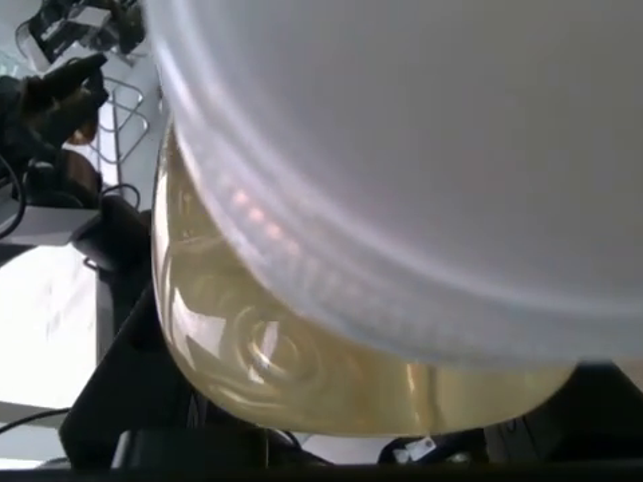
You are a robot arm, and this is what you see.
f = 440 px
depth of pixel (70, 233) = 43cm.
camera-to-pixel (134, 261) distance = 49cm.
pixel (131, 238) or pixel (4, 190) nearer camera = Pixel (4, 190).
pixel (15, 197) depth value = 38cm.
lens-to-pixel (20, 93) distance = 39cm.
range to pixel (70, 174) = 42cm.
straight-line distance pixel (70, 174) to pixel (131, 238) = 9cm.
